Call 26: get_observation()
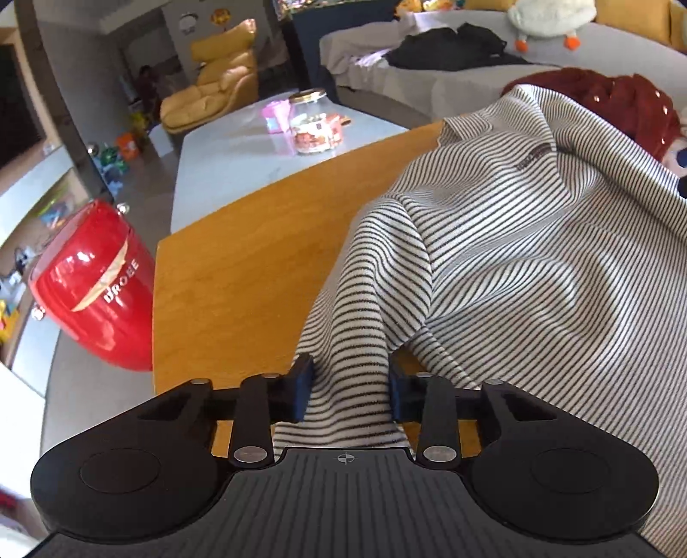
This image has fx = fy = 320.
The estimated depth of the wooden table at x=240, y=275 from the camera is 26.5 cm.
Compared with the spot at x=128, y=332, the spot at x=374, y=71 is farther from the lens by 97.7 cm.
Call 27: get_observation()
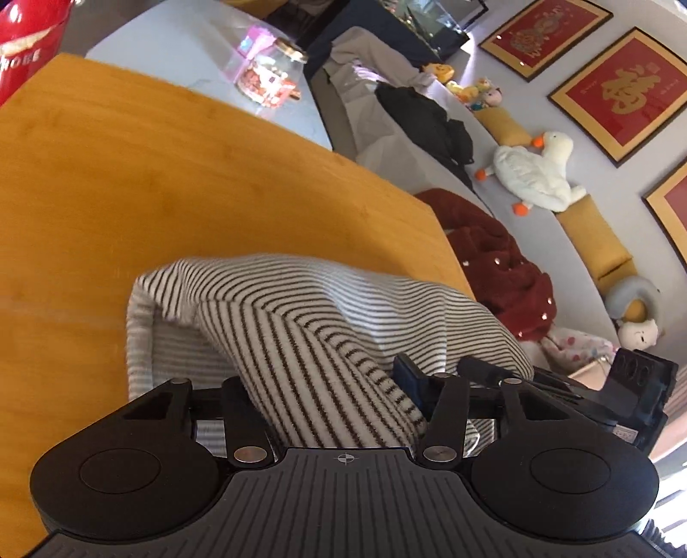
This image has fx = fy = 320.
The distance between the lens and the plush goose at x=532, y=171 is 134.7 cm.
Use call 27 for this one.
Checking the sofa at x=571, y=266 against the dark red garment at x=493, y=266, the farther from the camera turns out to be the sofa.
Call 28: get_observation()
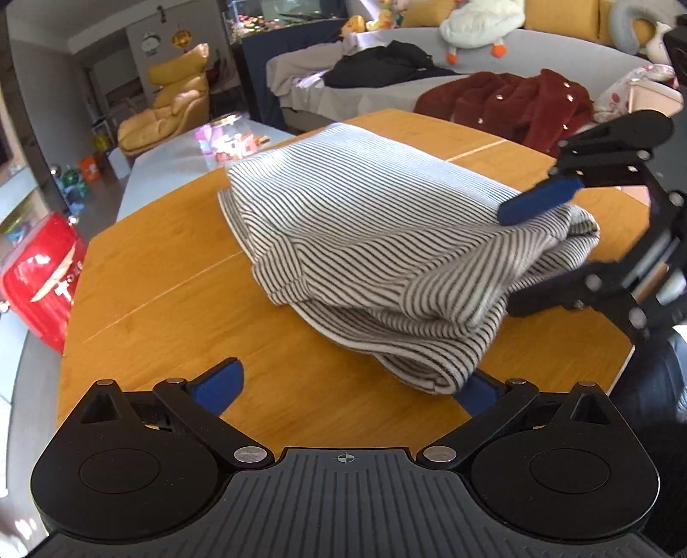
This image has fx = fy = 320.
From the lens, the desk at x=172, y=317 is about 23.0 cm away.
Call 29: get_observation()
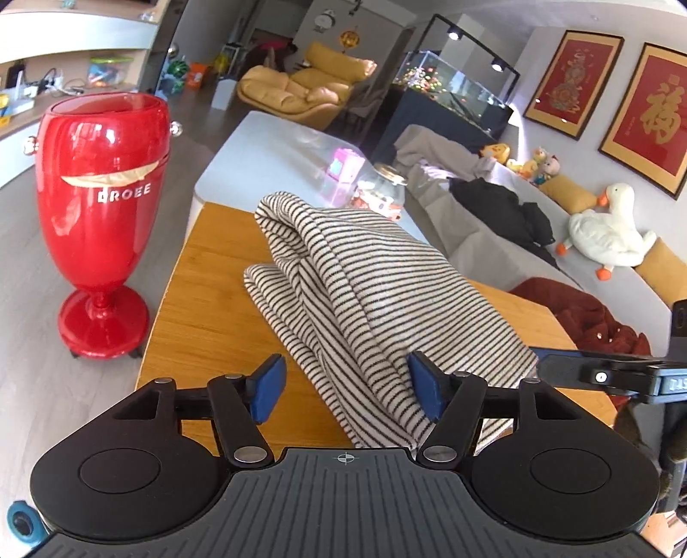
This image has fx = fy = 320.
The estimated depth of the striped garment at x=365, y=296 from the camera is 15.7 cm.
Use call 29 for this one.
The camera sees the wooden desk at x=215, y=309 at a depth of 20.2 cm.
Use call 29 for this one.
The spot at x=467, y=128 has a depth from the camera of 227.5 cm.
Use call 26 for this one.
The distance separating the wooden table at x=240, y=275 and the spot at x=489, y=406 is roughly 23.0 cm.
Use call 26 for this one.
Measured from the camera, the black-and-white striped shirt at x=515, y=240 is 17.5 cm away.
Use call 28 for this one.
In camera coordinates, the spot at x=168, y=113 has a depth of 195.0 cm.
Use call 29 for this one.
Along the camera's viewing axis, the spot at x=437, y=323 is 17.1 cm out.
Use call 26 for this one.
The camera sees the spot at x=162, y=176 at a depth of 230.3 cm.
